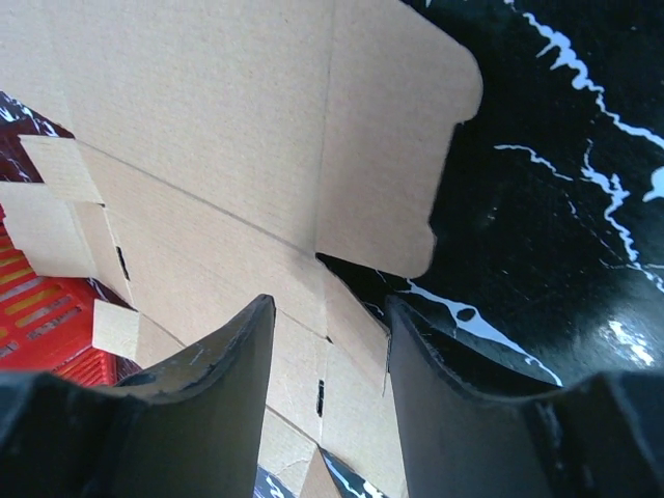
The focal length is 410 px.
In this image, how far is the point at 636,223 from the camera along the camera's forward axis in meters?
0.093

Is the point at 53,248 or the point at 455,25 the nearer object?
the point at 455,25

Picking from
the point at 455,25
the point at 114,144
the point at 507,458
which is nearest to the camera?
the point at 507,458

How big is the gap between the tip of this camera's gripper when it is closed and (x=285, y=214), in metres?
0.041

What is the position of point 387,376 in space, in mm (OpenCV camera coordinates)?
(21, 51, 170)

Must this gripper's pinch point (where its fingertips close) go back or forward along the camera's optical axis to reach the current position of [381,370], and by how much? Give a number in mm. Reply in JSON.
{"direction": "forward", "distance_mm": 21}

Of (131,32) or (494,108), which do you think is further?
(131,32)

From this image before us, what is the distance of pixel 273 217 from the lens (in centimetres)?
16.6

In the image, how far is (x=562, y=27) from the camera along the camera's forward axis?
85 millimetres

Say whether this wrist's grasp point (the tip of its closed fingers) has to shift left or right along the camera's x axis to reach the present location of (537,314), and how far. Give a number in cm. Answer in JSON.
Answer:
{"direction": "right", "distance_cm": 6.1}

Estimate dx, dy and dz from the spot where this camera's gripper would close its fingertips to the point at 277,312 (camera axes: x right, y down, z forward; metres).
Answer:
(-0.027, 0.010, 0.049)

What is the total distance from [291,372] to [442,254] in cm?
12.5

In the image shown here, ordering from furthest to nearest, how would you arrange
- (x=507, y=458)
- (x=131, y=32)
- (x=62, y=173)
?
1. (x=62, y=173)
2. (x=131, y=32)
3. (x=507, y=458)

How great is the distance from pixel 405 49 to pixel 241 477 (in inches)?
4.50

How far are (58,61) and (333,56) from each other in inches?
7.00

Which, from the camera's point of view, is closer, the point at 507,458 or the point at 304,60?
the point at 507,458

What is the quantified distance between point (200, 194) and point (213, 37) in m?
0.071

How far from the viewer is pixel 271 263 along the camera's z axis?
18.2 centimetres

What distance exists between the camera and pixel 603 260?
0.101 meters

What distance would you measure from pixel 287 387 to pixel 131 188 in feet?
0.468

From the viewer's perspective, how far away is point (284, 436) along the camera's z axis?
250 mm

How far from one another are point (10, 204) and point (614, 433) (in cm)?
36.7

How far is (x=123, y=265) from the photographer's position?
0.944 feet

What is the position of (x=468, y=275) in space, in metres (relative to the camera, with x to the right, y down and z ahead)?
(0.041, 0.007, 0.126)

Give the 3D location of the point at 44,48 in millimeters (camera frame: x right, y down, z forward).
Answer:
(-155, -109, 214)

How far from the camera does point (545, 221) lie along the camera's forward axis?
0.105m

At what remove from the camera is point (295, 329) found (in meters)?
0.196
